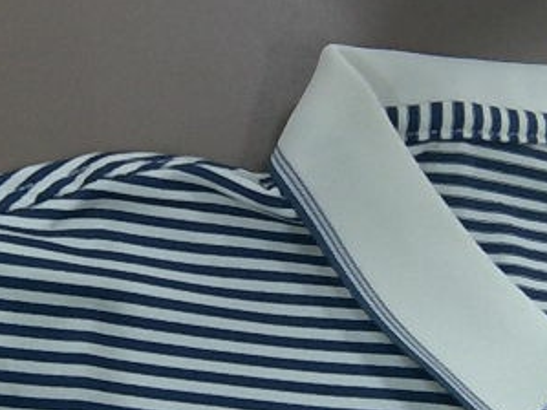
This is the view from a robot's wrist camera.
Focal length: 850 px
<question>Find the distance between the collar at column 478, row 291 and the camera. Tell me briefly.</question>
<answer>25.1 centimetres.</answer>
<question>Which object, the surface at column 257, row 405 or the surface at column 396, row 77, has more distance to the camera? Tell me briefly.</question>
<answer>Probably the surface at column 396, row 77.</answer>
<question>The surface at column 509, row 377 from the surface at column 337, row 370, distance? Tell me briefly.</question>
<answer>Looks like 4.8 centimetres.</answer>
